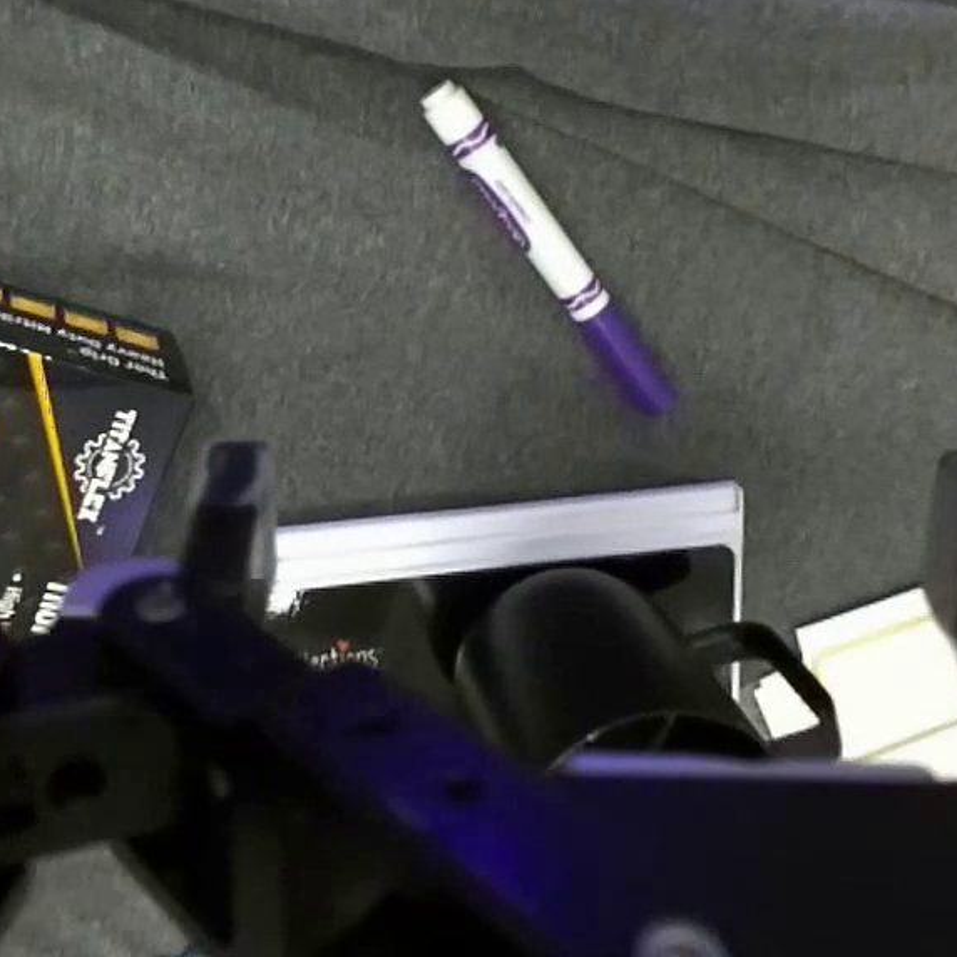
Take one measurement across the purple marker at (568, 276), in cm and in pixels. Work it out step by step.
Physical size ≈ 13.8 cm
Endpoints: (433, 88), (665, 410)
Size in the image = √((665 - 433)² + (410 - 88)²) = 397 px
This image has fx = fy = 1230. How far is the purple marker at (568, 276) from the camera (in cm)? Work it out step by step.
Depth = focal length · physical size / size in the image = 1230 · 13.8 / 397 = 42.8 cm
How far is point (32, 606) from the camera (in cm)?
37.8
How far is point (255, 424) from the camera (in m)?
0.429
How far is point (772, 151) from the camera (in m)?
0.417
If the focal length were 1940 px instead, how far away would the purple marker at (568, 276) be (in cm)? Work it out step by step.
Depth = focal length · physical size / size in the image = 1940 · 13.8 / 397 = 67.4 cm
